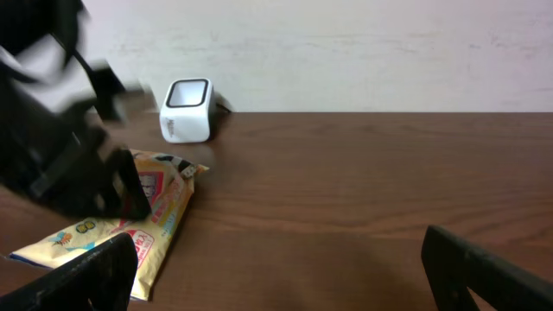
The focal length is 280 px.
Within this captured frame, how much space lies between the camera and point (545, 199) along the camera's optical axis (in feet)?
1.110

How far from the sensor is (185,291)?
0.868ft

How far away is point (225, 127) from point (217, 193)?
211 millimetres

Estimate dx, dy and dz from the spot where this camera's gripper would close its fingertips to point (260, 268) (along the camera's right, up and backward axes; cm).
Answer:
(-1.3, -8.0, -18.7)

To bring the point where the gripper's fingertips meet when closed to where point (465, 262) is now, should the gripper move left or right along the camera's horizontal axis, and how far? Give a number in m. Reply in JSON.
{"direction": "right", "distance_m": 0.051}

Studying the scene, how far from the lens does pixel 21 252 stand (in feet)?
0.895

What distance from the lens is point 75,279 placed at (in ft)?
0.223

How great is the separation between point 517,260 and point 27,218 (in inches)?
22.42

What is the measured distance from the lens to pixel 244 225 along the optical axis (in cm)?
33.4

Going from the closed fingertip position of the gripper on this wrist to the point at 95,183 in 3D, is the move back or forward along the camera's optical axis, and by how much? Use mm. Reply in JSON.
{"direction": "forward", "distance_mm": 121}

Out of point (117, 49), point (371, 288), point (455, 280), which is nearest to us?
point (455, 280)

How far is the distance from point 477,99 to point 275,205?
0.481 m

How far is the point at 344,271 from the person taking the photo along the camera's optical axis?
27.3 centimetres

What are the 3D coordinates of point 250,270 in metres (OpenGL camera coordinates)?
(-0.024, -0.117, -0.280)

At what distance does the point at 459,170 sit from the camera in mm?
398

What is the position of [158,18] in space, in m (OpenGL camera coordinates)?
(-0.227, 0.267, -0.549)

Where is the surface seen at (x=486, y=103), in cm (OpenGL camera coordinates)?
(42.4, 10.2, -55.5)

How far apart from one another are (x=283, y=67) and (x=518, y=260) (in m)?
0.461

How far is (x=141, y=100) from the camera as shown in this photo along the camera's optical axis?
0.869ft

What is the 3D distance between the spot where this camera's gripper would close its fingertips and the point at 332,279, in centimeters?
19.9

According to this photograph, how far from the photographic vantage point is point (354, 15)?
1.647 feet

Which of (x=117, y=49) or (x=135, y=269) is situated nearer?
(x=135, y=269)

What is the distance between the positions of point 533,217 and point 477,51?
0.335 meters

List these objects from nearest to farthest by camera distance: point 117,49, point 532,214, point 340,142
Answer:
point 532,214 < point 340,142 < point 117,49

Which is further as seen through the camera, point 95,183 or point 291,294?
point 291,294

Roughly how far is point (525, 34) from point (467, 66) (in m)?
0.096
